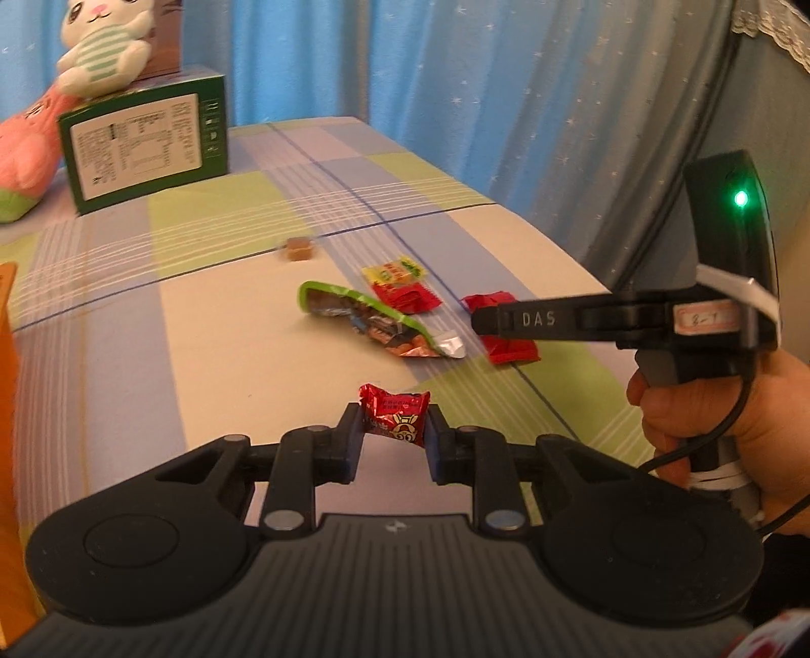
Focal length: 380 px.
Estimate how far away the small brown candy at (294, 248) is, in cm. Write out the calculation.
True size ≈ 2.8 cm
Edge pixels: (282, 250), (314, 247)
Size in pixels = √((314 − 282)² + (250 − 247)²) = 32 px
Distance from the camera = focal length × true size / size in pixels = 380 × 2.8 / 32 = 33.2 cm
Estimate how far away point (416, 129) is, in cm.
79.7
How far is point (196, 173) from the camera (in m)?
0.386
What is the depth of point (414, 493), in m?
0.188
